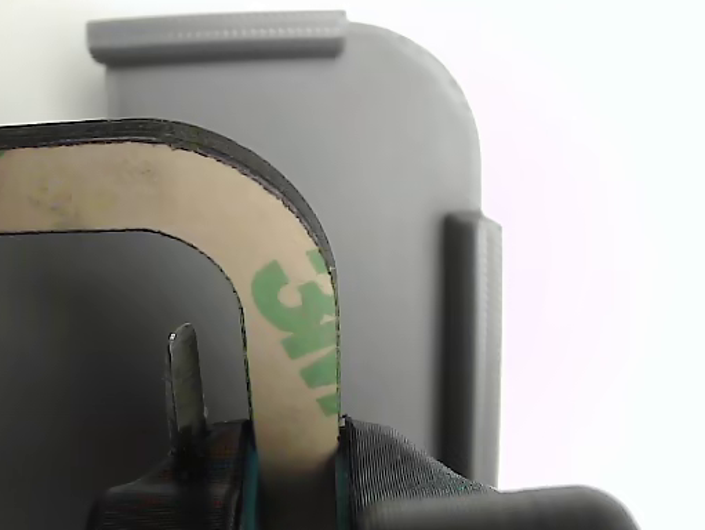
From where the camera stands, is the point at (624, 24) or the point at (240, 73) closer?
Answer: the point at (240, 73)
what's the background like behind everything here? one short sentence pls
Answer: It's a plain, bright white surface.
Estimate the depth separation of the point at (414, 18) relative to the spot at (391, 192). Give it in mm.
Answer: 46 mm
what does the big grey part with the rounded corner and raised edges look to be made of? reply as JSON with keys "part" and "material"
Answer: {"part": "grey part with rounded corner", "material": "plastic"}
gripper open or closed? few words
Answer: Can't tell from this view
